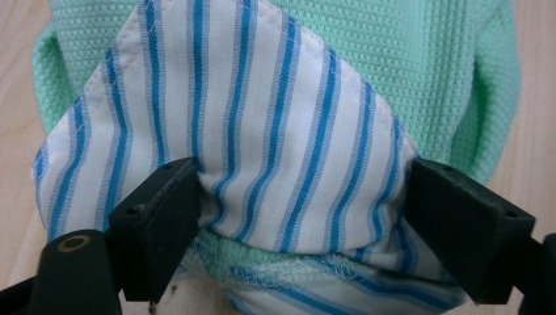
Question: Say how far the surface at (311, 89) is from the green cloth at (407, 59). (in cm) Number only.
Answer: 3.6

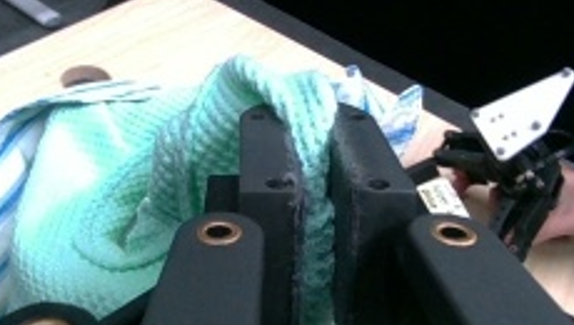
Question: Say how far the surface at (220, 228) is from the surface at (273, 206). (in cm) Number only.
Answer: 0.9

